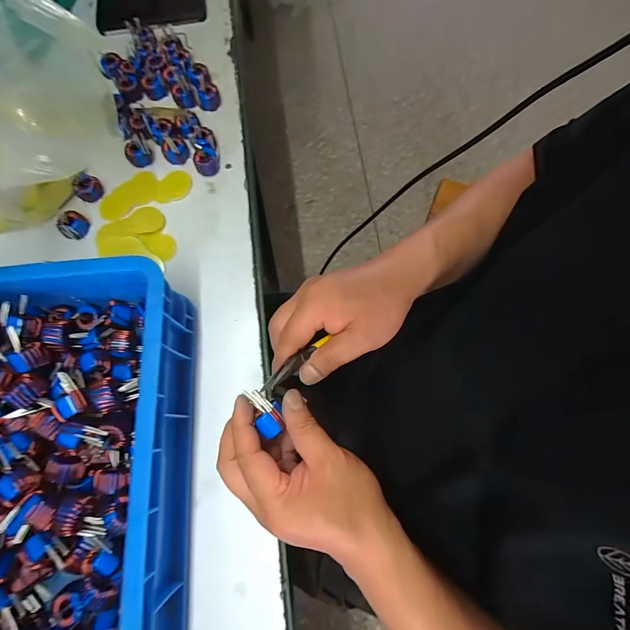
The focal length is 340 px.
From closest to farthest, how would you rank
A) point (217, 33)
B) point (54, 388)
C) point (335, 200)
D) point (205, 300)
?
point (54, 388) < point (205, 300) < point (217, 33) < point (335, 200)

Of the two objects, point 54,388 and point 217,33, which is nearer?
point 54,388

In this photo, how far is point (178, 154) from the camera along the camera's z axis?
43.2cm

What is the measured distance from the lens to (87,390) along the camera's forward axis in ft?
0.975

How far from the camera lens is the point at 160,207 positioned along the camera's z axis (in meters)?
0.425

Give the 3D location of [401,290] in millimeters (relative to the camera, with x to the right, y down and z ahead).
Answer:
(69, -19, 283)

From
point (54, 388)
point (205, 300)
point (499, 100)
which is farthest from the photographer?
point (499, 100)

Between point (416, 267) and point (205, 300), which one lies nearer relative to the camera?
point (416, 267)

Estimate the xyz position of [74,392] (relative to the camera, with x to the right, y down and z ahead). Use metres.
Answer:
(-0.214, 0.069, 0.290)

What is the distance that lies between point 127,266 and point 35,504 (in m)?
0.211

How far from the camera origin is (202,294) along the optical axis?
1.304 feet

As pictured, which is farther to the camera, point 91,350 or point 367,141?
point 367,141

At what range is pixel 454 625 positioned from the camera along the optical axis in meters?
0.228

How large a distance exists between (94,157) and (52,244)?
13.8cm

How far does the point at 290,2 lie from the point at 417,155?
875mm

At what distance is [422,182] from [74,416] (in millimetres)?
1386

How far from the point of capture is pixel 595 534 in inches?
6.41

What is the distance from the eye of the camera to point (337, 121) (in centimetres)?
155.0

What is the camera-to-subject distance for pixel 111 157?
47.3 centimetres

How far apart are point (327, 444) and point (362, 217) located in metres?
1.201

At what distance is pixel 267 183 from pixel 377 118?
0.560 meters

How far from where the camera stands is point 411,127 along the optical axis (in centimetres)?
153.0

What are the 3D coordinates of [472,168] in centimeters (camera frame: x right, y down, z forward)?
(61.7, -57.4, 142.7)
